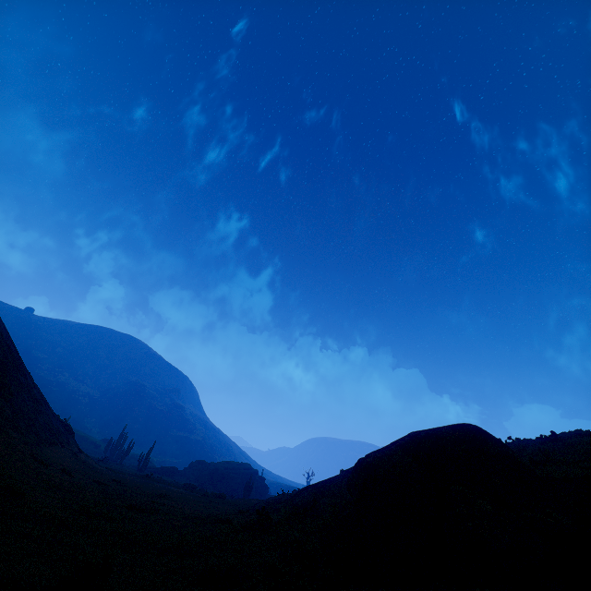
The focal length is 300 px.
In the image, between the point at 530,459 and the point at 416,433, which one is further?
the point at 530,459

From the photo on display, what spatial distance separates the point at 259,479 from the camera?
52.8m

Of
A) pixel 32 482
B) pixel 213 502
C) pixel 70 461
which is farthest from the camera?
pixel 213 502

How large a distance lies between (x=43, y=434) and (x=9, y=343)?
634 centimetres

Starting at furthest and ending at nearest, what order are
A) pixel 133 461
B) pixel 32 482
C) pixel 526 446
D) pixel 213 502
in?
pixel 133 461 → pixel 213 502 → pixel 526 446 → pixel 32 482

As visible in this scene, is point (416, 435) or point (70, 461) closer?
point (416, 435)

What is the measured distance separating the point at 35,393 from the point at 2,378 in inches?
254

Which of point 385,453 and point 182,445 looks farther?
point 182,445

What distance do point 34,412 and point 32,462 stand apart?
10.3 m

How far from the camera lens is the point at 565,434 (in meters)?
13.5

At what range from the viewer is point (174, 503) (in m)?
13.6

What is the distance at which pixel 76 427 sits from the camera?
2756 inches

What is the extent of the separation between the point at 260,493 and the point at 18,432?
1887 inches

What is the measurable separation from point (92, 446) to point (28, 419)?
179 ft

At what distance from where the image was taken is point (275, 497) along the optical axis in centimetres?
1811

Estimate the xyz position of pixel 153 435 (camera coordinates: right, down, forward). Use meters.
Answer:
(-38.29, 37.79, 79.81)

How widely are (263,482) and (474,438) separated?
57.0 metres

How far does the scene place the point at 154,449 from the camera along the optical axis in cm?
7588

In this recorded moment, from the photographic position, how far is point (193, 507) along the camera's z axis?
46.4 feet

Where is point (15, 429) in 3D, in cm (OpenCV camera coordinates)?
(-1194, 572, 1259)

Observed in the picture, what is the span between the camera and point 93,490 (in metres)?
10.4

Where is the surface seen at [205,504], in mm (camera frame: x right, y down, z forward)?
(-5137, 11933, 16859)

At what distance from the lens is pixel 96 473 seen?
17.6 meters
